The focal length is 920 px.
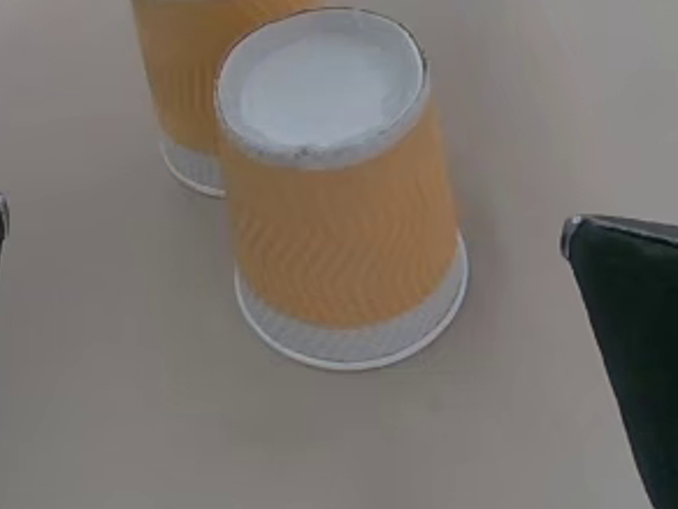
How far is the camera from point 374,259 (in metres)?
0.236

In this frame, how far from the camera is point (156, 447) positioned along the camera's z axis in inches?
10.37

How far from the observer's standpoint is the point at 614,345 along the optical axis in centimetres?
9.9

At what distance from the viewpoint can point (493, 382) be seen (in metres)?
0.267

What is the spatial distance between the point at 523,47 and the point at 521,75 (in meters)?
0.014

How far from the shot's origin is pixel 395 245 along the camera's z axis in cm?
23.7

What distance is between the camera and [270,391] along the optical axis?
0.886 feet

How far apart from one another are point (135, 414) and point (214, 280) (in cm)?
5.0

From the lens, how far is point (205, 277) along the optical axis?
0.293 metres

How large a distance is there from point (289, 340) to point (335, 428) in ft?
0.092

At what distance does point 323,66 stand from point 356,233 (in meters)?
0.042

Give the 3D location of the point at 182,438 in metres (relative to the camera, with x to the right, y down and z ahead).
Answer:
(-0.046, 0.052, 0.264)

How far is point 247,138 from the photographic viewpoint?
216 millimetres

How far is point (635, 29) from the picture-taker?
0.337m

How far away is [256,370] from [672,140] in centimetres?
15.3

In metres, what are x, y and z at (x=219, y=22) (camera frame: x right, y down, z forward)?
(-0.034, -0.067, 0.256)

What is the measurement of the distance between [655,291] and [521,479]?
17.2 cm

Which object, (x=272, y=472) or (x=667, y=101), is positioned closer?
(x=272, y=472)

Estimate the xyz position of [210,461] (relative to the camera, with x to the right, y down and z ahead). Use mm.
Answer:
(-37, 58, 260)

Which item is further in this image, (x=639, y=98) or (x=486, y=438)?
(x=639, y=98)

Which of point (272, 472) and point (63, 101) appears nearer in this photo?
point (272, 472)
